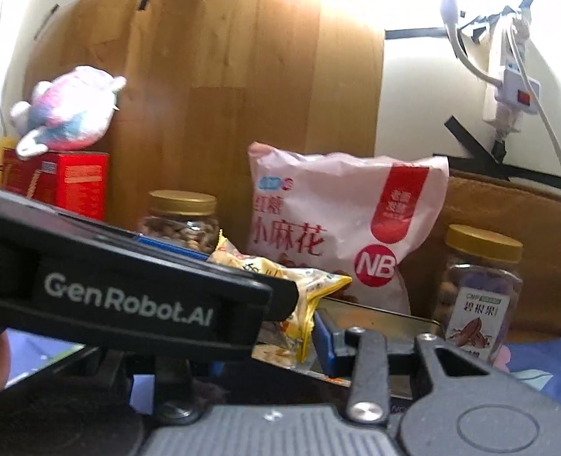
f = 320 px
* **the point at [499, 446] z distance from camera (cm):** 4
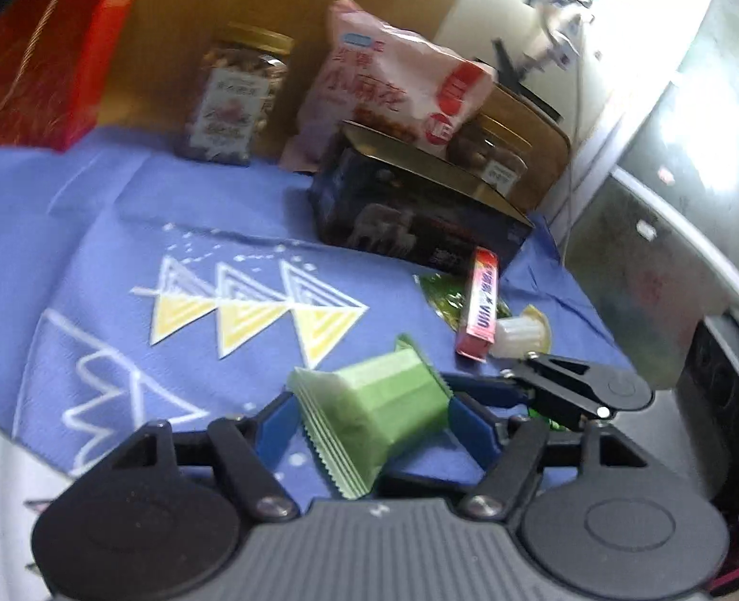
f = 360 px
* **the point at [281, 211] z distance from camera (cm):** 31
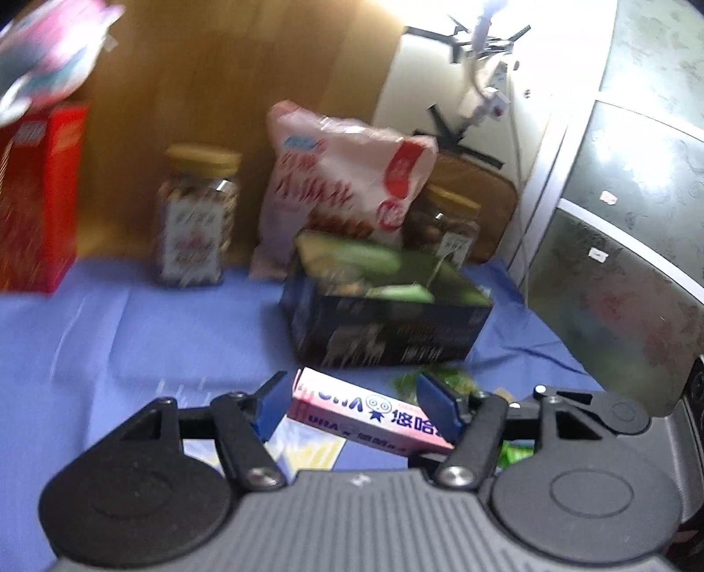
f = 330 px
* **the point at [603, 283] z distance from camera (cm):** 51
